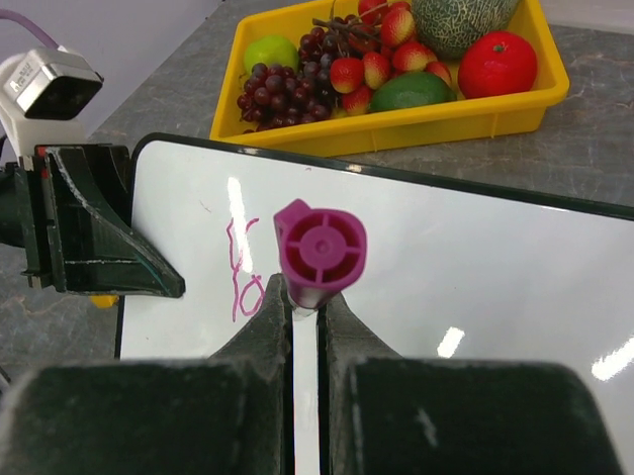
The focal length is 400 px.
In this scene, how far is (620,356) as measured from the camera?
0.170m

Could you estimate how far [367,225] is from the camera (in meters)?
0.215

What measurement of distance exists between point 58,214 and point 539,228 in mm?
283

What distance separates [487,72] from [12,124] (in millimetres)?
409

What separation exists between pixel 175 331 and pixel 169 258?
0.174ft

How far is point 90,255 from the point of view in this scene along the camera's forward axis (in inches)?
10.87

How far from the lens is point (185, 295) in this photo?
273 mm

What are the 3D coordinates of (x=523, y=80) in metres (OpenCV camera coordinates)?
(0.210, -0.160, 0.401)

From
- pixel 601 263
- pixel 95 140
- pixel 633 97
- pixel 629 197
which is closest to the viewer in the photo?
pixel 601 263

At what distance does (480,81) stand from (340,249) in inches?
16.28

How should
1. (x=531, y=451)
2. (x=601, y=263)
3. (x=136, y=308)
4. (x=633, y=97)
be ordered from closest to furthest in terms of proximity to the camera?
(x=531, y=451) < (x=601, y=263) < (x=136, y=308) < (x=633, y=97)

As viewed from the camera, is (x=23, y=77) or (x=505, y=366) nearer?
(x=505, y=366)

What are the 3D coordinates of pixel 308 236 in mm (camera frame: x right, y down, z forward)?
(-1, 0, 64)

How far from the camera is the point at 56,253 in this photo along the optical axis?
10.38 inches

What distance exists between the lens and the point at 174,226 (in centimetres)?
27.3

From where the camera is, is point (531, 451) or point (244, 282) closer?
point (531, 451)

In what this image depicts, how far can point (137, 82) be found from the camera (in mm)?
729

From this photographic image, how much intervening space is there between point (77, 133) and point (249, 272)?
0.566 feet

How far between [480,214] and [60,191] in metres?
0.257

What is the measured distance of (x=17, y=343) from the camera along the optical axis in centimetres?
45.9

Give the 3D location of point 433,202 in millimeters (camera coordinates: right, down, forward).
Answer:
(58, -17, 198)

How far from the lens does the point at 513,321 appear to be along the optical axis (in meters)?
0.187

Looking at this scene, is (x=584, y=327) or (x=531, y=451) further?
(x=584, y=327)
